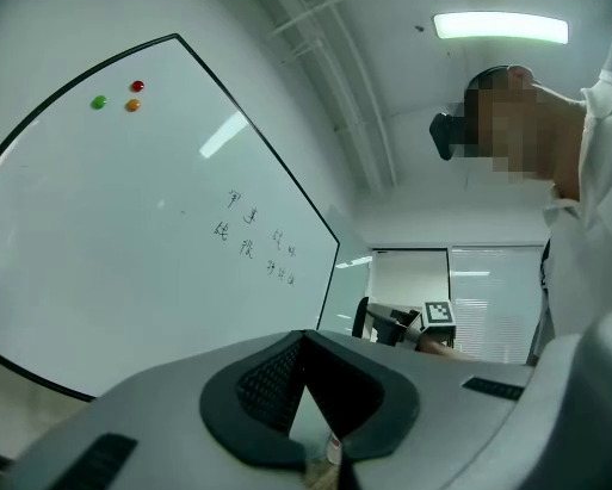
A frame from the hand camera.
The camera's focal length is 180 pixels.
Quick check: how far is the surface at x=358, y=98 from the surface at x=344, y=174? Report lengths in m. -> Approximately 0.98m.
What depth would a depth sensor at the camera report for the surface at x=358, y=98? Report lengths in m. -> Approximately 1.69m.
From where this photo was taken, how far away is the surface at x=372, y=174? Report lengths in m. -> Approximately 2.42m.
How far does the camera sit from the surface at x=300, y=144? Report lengths in m. -> Approximately 1.48m.
The surface at x=173, y=152 vs the surface at x=342, y=270: is the first one nearer the camera? Yes or no? -> Yes.
